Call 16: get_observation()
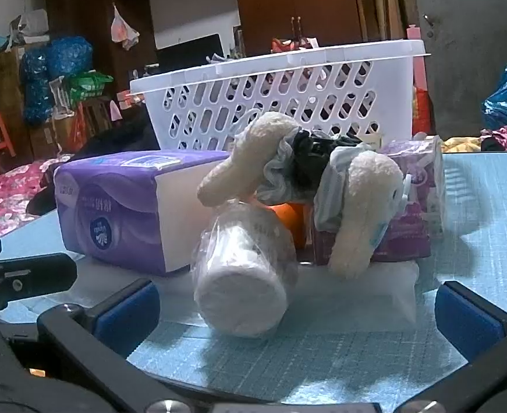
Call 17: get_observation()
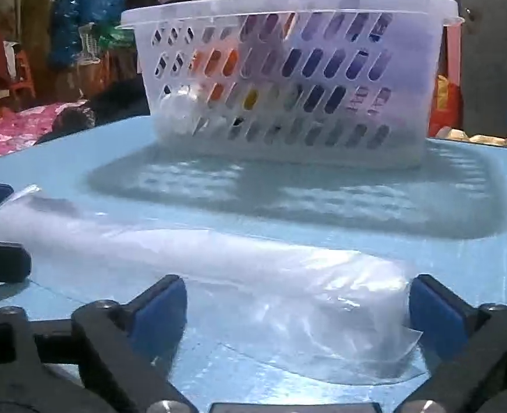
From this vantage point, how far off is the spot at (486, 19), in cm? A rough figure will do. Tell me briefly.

212 cm.

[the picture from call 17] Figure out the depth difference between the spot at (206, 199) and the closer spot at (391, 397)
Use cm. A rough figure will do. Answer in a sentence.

I'd say 16 cm.

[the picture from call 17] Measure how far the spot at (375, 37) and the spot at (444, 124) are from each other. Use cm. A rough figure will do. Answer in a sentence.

I get 239 cm.

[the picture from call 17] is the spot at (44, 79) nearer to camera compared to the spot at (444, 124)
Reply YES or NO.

NO

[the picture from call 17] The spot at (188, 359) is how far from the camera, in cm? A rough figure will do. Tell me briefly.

About 14 cm from the camera.

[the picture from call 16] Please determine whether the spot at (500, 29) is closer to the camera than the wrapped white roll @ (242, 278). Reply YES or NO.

NO

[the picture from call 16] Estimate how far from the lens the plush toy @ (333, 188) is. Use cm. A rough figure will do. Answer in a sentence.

The camera is 19 cm from the plush toy @ (333, 188).

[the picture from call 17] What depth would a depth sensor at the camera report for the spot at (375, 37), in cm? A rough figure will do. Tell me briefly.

27 cm, roughly.

